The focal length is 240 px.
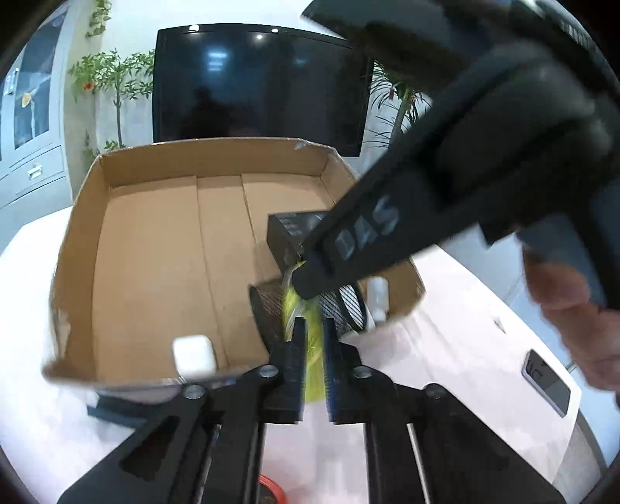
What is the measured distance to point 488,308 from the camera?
15.93 inches

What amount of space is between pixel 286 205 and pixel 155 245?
0.739 feet

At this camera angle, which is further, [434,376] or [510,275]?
[510,275]

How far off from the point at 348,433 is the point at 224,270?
0.252 m

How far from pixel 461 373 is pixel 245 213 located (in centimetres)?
42.8

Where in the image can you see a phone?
[546,382]

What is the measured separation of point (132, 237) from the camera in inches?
10.98

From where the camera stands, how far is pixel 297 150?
419 millimetres

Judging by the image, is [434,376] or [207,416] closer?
[207,416]

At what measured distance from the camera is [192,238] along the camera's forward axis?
314 mm

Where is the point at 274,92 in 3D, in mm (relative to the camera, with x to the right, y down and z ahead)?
(-159, -777, 900)

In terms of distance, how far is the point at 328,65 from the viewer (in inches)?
34.46

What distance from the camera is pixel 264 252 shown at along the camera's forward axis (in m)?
0.340

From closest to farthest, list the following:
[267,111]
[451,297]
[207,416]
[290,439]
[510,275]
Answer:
[207,416] < [290,439] < [451,297] < [267,111] < [510,275]

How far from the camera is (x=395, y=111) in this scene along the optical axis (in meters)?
1.129

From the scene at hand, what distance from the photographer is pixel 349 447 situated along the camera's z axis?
202mm

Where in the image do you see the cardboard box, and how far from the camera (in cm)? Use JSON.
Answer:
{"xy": [147, 248], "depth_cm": 28.0}

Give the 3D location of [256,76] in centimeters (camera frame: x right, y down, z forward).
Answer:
(-23.0, -81.9, 81.4)

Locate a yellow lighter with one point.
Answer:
(310, 349)

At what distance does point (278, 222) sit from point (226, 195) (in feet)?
0.436
